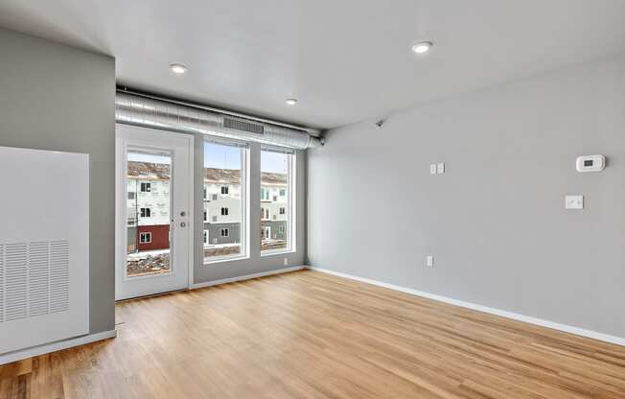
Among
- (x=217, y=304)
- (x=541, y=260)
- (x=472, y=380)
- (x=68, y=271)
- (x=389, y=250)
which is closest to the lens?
(x=472, y=380)

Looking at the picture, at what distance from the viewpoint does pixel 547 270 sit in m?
3.32

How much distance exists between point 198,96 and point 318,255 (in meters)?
3.42

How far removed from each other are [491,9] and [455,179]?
220cm

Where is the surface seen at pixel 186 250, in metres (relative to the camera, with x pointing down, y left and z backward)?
(0.75, 1.83, -4.64)

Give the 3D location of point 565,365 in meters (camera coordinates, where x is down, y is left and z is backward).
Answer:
(1.31, -1.98, -2.50)

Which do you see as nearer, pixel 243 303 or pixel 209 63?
pixel 209 63

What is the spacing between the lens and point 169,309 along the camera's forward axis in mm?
3793

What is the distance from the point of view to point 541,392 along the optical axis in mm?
2154

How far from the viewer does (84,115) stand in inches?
113

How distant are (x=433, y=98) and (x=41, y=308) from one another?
4648 millimetres

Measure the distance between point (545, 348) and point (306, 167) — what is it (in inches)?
177

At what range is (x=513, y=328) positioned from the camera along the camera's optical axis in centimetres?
326

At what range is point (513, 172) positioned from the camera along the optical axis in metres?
3.56

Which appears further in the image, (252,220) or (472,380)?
(252,220)

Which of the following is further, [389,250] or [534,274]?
[389,250]

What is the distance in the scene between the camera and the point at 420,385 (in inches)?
88.0

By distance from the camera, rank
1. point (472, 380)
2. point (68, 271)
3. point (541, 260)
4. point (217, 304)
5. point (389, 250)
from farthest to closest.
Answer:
1. point (389, 250)
2. point (217, 304)
3. point (541, 260)
4. point (68, 271)
5. point (472, 380)

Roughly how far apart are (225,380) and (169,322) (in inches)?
55.3

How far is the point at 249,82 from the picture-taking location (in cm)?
366

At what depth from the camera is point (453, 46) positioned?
2.78 meters

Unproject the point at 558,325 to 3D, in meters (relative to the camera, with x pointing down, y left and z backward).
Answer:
(1.28, -2.49, -3.23)

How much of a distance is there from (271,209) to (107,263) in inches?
122
